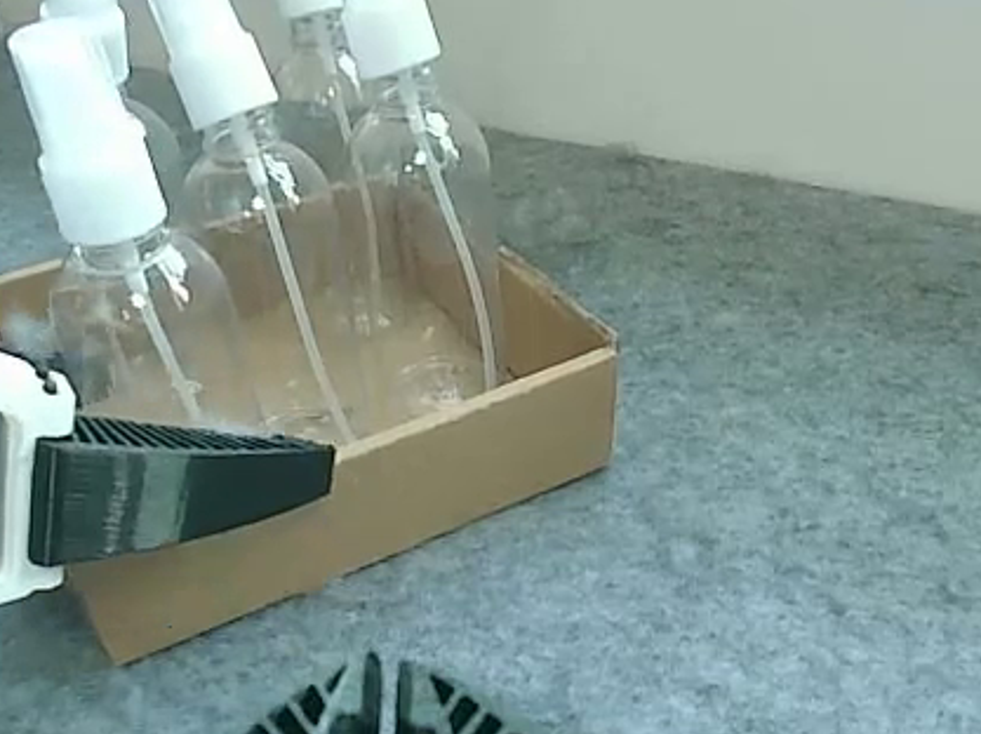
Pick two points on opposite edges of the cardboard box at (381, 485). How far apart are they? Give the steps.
Real size ≈ 14.9 cm
Edge pixels: (151, 652), (602, 325)
Size in the image = √((602 − 151)² + (652 − 325)²) = 557 px
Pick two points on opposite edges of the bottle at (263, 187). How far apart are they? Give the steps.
Real size ≈ 3.7 cm
Edge pixels: (184, 220), (317, 165)
Size in the image = √((317 − 184)² + (220 − 165)²) = 144 px
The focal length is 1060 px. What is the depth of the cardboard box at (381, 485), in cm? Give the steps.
Depth = focal length × real size / size in the image = 1060 × 14.9 / 557 = 28.4 cm
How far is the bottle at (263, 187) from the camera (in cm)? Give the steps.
Depth = focal length × real size / size in the image = 1060 × 3.7 / 144 = 27.2 cm
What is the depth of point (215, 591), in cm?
26.8
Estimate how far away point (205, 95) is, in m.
0.26
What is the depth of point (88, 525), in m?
0.20
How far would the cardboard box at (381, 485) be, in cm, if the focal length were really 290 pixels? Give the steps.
Depth = focal length × real size / size in the image = 290 × 14.9 / 557 = 7.8 cm
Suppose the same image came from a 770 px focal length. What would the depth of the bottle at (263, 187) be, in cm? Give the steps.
Depth = focal length × real size / size in the image = 770 × 3.7 / 144 = 19.8 cm
